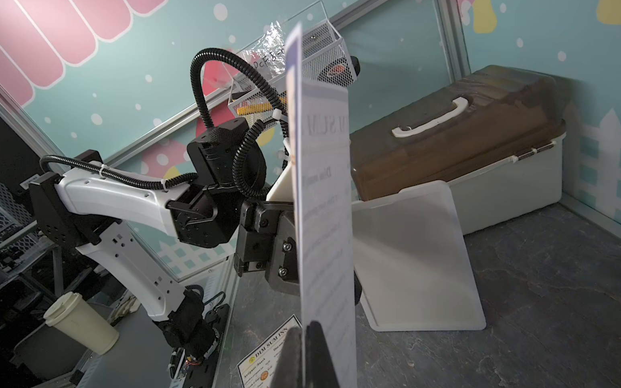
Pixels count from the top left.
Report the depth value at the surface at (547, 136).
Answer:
Depth: 42.5cm.
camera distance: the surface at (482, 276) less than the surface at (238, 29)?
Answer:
Yes
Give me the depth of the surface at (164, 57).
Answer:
It's about 62.6cm away.
